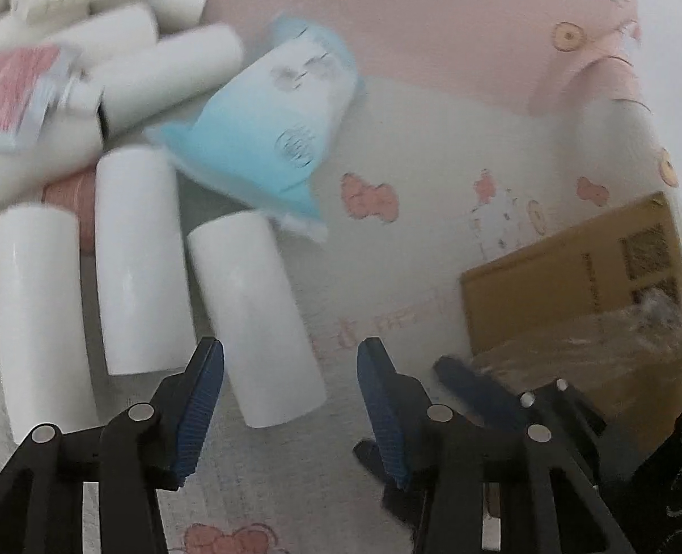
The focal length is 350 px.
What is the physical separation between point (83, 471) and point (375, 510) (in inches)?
8.52

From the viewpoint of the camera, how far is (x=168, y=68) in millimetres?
154

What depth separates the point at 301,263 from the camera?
0.223m

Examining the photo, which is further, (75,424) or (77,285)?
(77,285)

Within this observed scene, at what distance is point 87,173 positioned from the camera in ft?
0.493

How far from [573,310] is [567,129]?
403mm

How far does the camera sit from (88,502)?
0.116m

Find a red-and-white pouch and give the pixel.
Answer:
(0, 98)

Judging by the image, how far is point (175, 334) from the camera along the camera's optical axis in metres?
0.136

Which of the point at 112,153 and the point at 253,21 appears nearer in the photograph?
the point at 112,153

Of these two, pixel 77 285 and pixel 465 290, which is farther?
pixel 465 290

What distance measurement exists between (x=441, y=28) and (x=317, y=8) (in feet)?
0.560

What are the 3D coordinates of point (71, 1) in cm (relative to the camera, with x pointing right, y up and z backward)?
(-15.3, 16.2, -10.6)

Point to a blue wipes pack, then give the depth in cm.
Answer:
(269,130), 17.5 cm

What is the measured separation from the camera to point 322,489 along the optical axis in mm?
194

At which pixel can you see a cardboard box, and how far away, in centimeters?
(581, 294), 21.2 centimeters

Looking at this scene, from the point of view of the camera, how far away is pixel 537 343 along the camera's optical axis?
243 millimetres

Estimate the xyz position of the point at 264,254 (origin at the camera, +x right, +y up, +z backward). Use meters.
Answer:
(-0.038, 0.011, -0.171)

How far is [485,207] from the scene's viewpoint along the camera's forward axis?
37.5 centimetres

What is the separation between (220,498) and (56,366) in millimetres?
116
